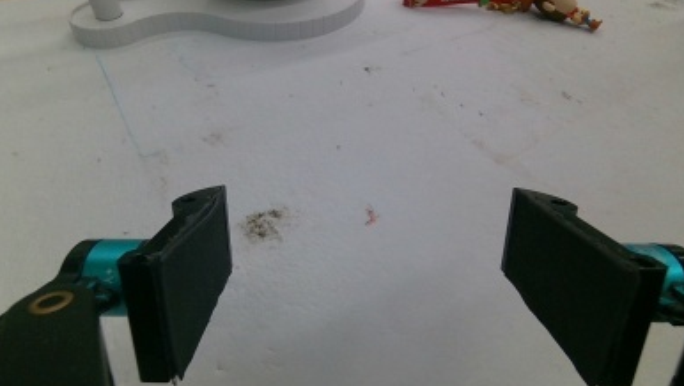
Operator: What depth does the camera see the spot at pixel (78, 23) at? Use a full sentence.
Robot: The estimated depth of the spot at pixel (78, 23) from the camera is 29.9 centimeters.
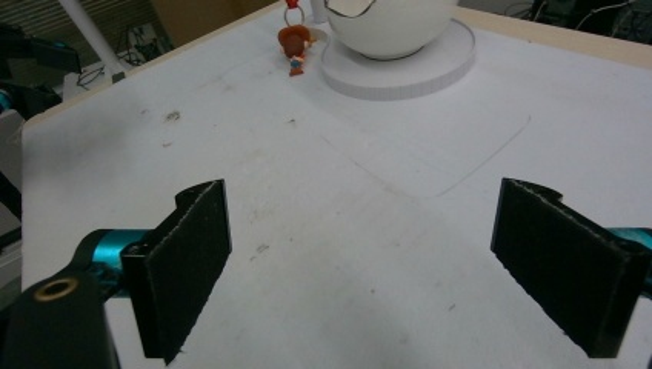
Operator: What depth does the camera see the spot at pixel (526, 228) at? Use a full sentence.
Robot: The estimated depth of the spot at pixel (526, 228) from the camera is 8.6 centimeters.
